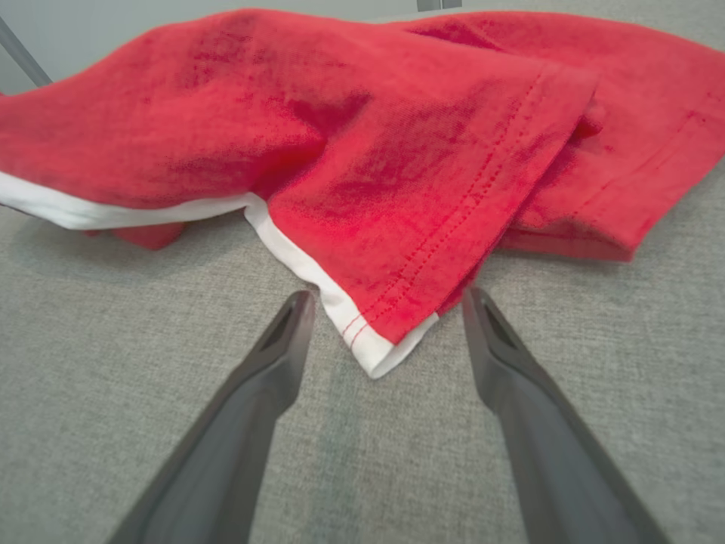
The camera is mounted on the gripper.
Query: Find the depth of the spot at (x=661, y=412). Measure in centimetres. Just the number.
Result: 9.4
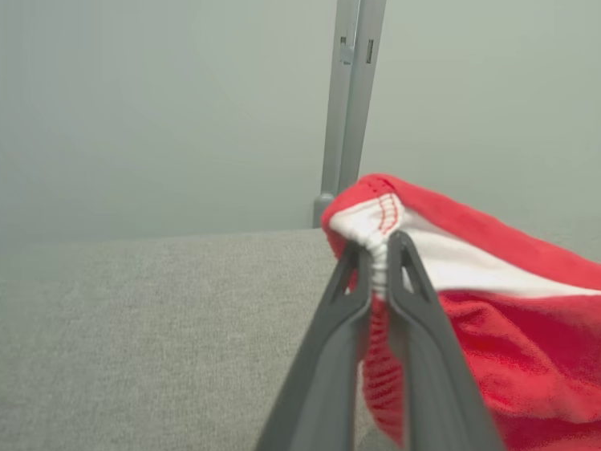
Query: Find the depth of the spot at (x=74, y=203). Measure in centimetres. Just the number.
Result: 64.6
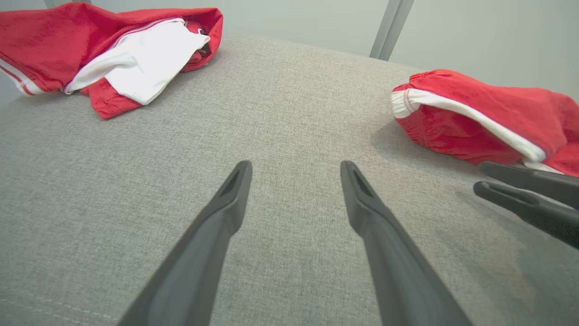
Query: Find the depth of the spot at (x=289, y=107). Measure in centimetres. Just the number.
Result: 24.8
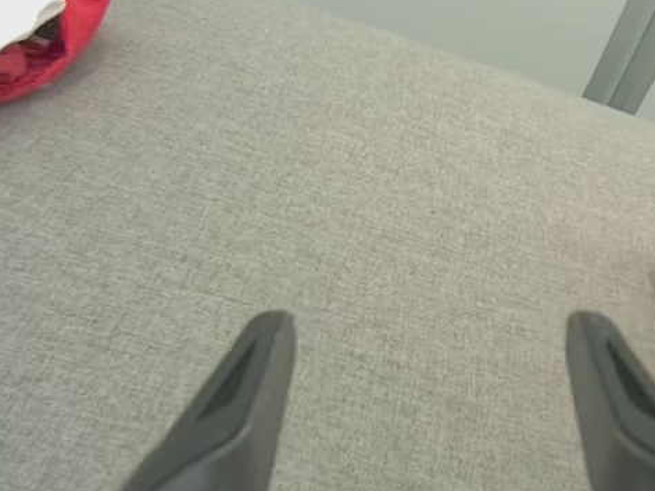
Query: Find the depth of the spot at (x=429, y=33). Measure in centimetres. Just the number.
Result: 73.9
